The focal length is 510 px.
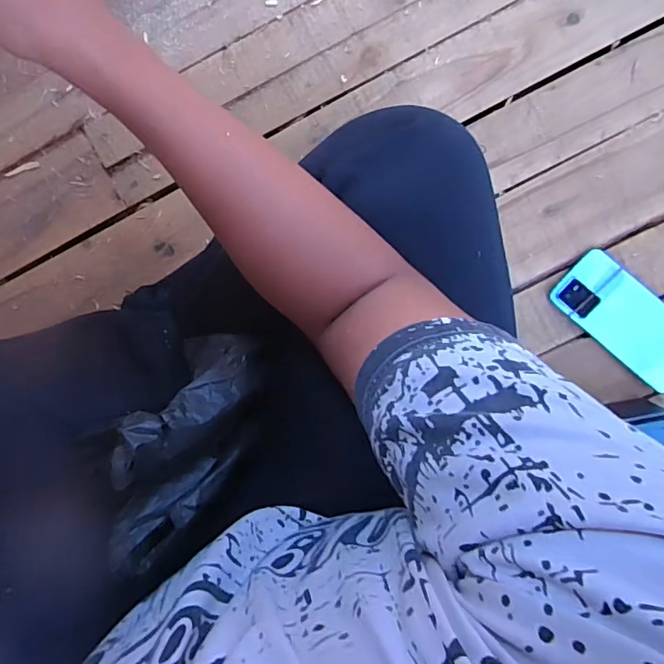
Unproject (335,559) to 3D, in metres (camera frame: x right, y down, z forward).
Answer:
(-0.002, 0.118, 0.297)

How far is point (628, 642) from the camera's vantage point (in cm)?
18.0

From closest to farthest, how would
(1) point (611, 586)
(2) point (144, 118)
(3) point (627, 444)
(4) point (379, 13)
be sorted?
1. (1) point (611, 586)
2. (3) point (627, 444)
3. (2) point (144, 118)
4. (4) point (379, 13)

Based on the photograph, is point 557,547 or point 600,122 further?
point 600,122

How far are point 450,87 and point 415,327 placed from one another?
14.30 inches

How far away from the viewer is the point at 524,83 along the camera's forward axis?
556 millimetres

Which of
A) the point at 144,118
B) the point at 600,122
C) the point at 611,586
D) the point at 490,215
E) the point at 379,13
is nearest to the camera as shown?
the point at 611,586

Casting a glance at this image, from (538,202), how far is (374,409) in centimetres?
39.0

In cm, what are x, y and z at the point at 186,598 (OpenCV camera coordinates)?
(-8.8, 15.1, 31.1)

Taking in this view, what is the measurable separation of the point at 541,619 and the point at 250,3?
22.25 inches

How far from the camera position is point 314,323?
366 mm

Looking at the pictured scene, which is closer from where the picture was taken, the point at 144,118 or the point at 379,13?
the point at 144,118

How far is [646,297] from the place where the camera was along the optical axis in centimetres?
60.0

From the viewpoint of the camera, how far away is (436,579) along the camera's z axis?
0.236 meters

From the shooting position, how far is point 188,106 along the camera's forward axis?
28.4 centimetres

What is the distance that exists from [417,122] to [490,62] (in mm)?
203

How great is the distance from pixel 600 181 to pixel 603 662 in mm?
516

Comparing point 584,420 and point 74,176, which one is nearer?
point 584,420

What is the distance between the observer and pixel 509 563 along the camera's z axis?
0.693 feet

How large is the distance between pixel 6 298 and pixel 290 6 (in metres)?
0.460

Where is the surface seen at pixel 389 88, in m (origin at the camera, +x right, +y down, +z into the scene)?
(0.059, -0.271, 0.540)

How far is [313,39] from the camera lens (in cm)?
51.6

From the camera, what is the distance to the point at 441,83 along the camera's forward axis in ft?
1.780
